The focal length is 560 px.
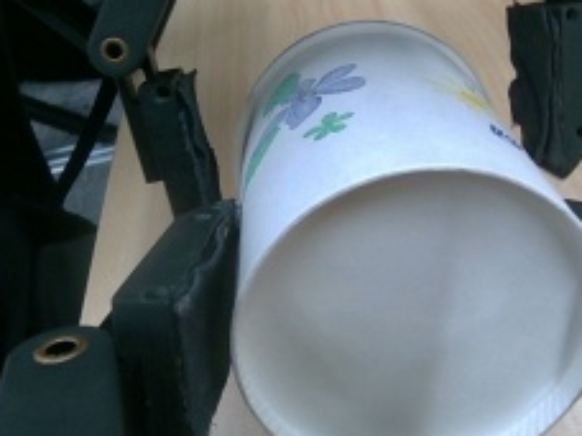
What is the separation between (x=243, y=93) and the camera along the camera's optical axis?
332mm

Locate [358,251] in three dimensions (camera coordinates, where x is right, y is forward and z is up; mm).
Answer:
(9, 72, -4)

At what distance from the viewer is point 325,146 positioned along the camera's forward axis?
0.078m

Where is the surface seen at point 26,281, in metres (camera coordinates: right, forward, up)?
(-0.134, 0.300, -0.033)

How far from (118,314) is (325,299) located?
2.6cm

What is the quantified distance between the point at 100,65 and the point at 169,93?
0.046 ft

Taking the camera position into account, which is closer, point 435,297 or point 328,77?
point 435,297

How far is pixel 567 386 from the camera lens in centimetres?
7.7

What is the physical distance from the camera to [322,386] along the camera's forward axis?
3.16 inches

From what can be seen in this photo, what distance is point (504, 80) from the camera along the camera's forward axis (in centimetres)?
28.6

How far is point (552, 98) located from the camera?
125 mm

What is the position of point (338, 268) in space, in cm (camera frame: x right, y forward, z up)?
(0.6, 7.4, -0.7)

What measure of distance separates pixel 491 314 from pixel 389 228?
2.0 centimetres

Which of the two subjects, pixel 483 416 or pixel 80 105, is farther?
pixel 80 105

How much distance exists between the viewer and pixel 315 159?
0.251 ft

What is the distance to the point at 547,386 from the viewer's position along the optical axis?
3.08 inches

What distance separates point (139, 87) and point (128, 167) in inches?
8.05

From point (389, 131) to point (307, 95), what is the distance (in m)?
0.024

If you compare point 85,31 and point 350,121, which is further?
point 85,31

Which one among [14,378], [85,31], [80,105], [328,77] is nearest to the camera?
[14,378]

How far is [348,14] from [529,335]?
321 millimetres

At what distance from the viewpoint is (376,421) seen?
0.268 feet

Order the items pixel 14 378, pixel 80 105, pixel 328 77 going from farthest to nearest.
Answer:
pixel 80 105
pixel 328 77
pixel 14 378
